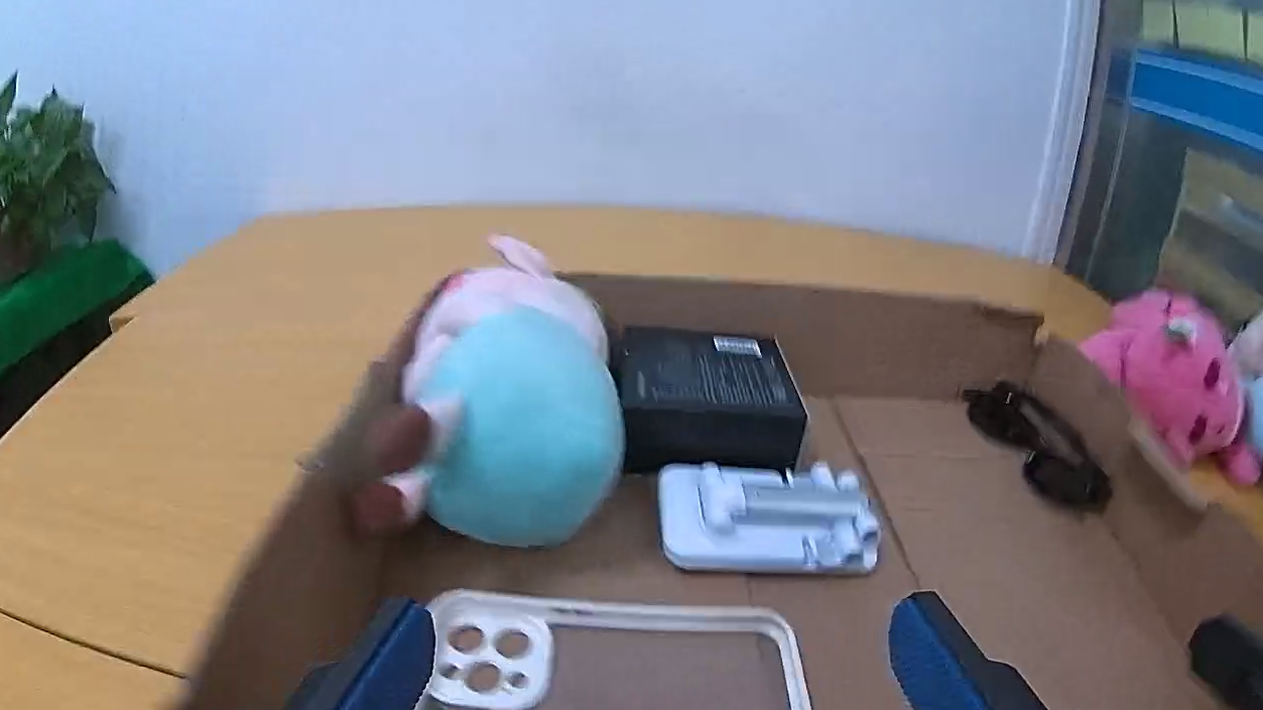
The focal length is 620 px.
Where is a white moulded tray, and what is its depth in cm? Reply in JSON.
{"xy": [769, 528], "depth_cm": 29.5}
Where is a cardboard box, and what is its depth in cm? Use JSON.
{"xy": [860, 332], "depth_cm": 42.3}
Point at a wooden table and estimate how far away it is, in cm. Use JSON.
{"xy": [154, 433], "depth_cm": 34.1}
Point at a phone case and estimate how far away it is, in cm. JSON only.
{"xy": [613, 680], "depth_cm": 23.5}
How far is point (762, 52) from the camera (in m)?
0.770
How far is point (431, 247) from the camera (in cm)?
67.9
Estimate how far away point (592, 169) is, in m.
0.859
